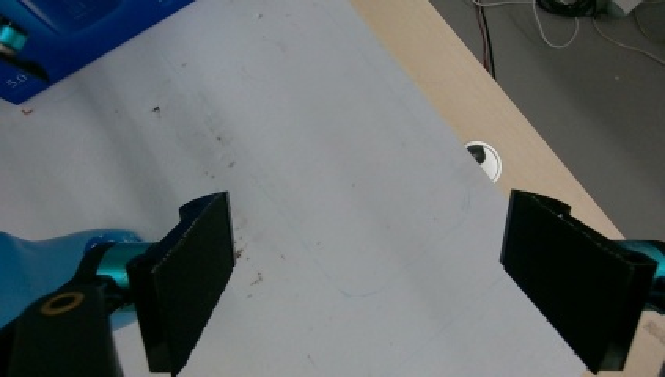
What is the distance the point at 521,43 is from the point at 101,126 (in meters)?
1.230

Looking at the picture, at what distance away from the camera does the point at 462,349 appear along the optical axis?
349 mm

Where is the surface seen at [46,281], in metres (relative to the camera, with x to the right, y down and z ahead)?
(-0.173, 0.057, 0.205)

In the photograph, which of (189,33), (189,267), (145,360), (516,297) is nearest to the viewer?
(189,267)

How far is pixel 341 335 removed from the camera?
1.136 ft

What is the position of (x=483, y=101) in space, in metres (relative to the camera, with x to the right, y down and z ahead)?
(0.182, -0.105, 0.410)

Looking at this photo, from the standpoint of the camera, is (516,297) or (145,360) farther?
(516,297)

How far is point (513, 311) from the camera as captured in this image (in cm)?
35.6

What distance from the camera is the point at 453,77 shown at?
411 millimetres

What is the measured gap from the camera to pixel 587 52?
1.129m

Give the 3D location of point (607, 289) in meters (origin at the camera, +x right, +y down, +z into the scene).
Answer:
(0.055, 0.020, 0.068)

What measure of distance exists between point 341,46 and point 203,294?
1.188ft

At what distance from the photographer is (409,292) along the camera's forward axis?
35.4 cm

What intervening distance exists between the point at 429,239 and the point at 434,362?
0.406 feet

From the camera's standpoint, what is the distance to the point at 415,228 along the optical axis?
0.364m

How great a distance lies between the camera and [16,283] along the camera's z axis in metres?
0.189

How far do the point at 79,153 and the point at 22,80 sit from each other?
0.085 meters

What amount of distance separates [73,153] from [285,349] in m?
0.304

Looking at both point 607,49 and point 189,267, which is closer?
point 189,267

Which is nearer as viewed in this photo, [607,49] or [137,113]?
[137,113]

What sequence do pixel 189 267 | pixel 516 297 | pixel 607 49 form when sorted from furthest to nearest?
pixel 607 49 → pixel 516 297 → pixel 189 267

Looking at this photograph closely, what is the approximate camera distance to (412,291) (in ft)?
1.164

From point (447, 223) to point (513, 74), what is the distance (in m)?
0.970
